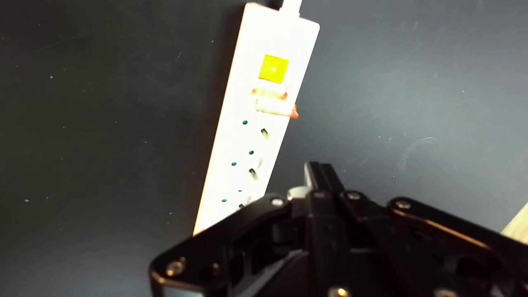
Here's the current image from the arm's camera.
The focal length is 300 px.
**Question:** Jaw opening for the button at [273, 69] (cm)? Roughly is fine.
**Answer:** About 2 cm across.

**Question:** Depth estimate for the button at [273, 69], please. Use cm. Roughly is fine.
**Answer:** Depth: 22 cm.

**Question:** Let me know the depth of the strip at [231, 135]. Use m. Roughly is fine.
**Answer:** Estimated at 0.25 m.

